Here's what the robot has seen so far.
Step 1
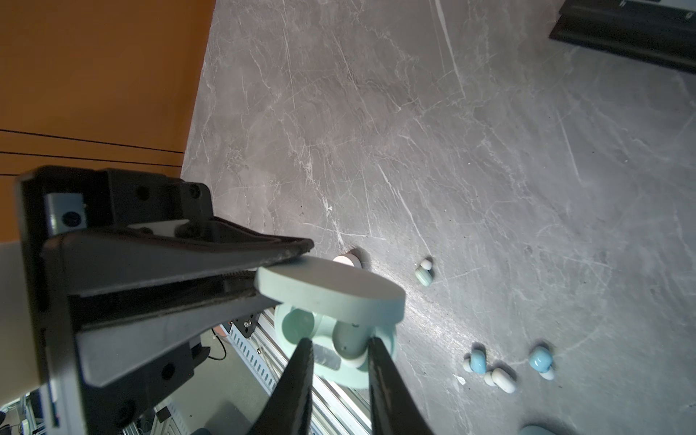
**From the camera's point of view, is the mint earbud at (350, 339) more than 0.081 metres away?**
Yes

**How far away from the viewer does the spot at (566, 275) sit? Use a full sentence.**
The spot at (566, 275) has a depth from the camera of 0.224 metres.

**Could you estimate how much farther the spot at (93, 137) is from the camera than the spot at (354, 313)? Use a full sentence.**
The depth of the spot at (93, 137) exceeds that of the spot at (354, 313) by 0.394 metres.

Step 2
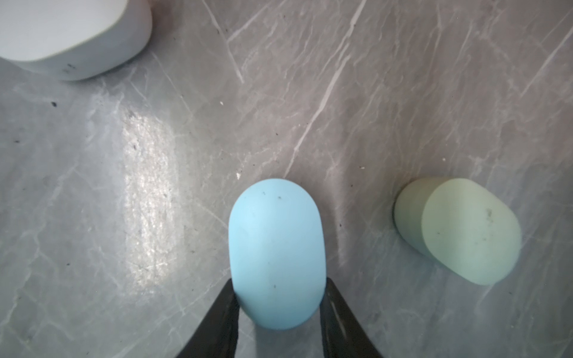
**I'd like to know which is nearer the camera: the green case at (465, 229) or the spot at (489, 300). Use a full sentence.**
In the depth comparison of the green case at (465, 229) and the spot at (489, 300), the closer one is the green case at (465, 229).

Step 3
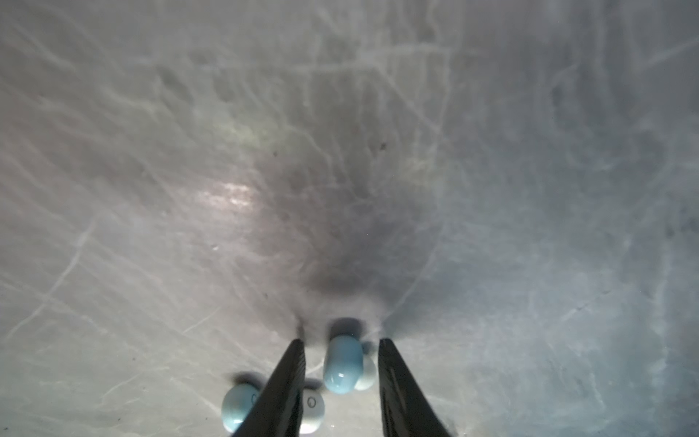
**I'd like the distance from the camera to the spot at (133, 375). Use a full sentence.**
From the viewpoint of this photo, the spot at (133, 375) is 0.107 metres away.

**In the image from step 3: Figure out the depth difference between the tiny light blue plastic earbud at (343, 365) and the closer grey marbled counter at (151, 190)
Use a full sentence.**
From the viewpoint, the tiny light blue plastic earbud at (343, 365) is farther than the grey marbled counter at (151, 190) by approximately 0.027 metres.

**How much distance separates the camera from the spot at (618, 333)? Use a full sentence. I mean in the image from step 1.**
The depth of the spot at (618, 333) is 0.209 metres.

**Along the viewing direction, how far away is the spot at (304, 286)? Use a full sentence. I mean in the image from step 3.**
The distance between the lens and the spot at (304, 286) is 0.083 metres.

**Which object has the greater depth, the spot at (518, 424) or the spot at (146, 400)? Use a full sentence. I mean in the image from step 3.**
Of the spot at (518, 424) and the spot at (146, 400), the more distant from the viewpoint is the spot at (518, 424).

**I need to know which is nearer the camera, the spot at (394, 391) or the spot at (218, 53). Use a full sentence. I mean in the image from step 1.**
In the comparison between the spot at (394, 391) and the spot at (218, 53), the closer to the camera is the spot at (394, 391).

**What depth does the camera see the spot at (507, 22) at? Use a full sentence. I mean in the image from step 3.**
The distance between the lens and the spot at (507, 22) is 0.048 metres.

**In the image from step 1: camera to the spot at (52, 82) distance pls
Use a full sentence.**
Along the camera's viewing axis, the spot at (52, 82) is 0.399 metres out.

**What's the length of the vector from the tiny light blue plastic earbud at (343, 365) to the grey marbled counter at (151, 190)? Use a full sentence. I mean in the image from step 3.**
distance from the tiny light blue plastic earbud at (343, 365) to the grey marbled counter at (151, 190) is roughly 0.080 metres

